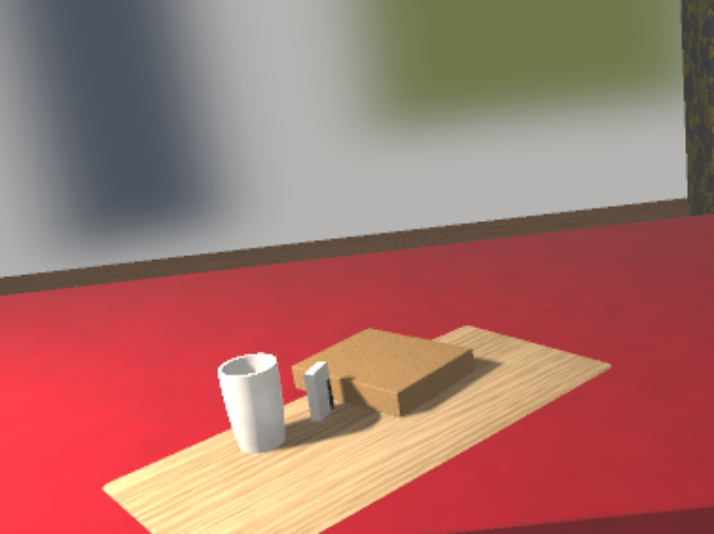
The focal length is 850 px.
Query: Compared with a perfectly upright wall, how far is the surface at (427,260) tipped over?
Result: about 90°
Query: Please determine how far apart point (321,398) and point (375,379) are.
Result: about 6.0 centimetres
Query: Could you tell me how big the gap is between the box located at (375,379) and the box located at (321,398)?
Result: about 1.4 centimetres
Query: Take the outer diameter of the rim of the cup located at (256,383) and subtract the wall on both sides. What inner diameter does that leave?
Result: about 4.9 centimetres
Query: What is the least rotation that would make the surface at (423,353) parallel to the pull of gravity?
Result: about 90°
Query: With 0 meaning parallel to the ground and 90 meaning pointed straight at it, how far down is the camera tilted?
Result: about 16°
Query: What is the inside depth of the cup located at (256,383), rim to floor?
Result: about 7.9 centimetres
